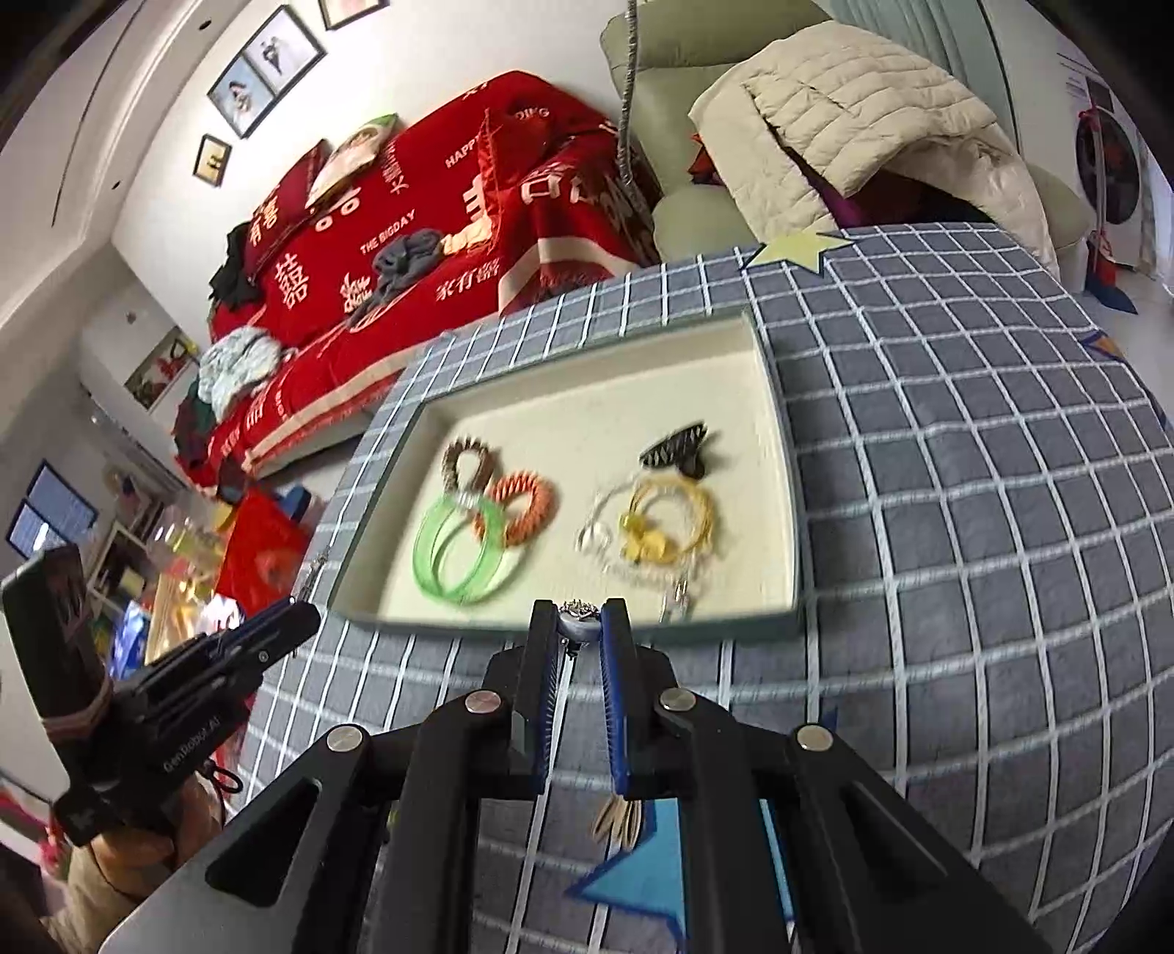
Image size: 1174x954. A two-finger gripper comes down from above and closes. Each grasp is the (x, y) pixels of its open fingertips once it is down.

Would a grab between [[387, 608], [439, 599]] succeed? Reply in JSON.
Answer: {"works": false, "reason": "finger_hits_object"}

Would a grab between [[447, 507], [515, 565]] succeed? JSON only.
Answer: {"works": true}

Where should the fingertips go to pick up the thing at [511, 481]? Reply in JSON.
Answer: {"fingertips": [[406, 570], [459, 558]]}

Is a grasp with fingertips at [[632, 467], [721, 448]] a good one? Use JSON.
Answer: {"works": true}

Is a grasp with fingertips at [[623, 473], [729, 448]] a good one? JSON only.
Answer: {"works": true}

